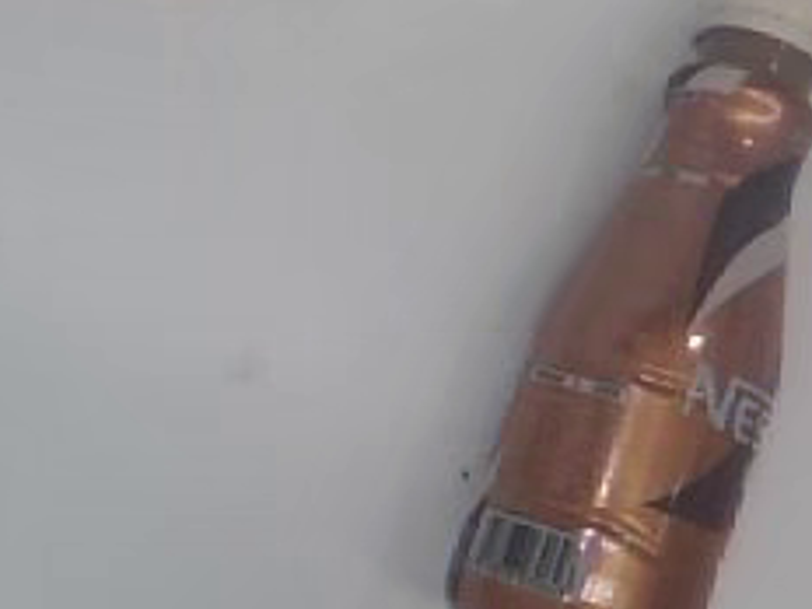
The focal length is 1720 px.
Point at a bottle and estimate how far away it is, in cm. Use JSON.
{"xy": [638, 414], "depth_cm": 36.4}
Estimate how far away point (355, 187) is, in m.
0.414
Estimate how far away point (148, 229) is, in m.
0.405
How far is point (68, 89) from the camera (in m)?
0.404
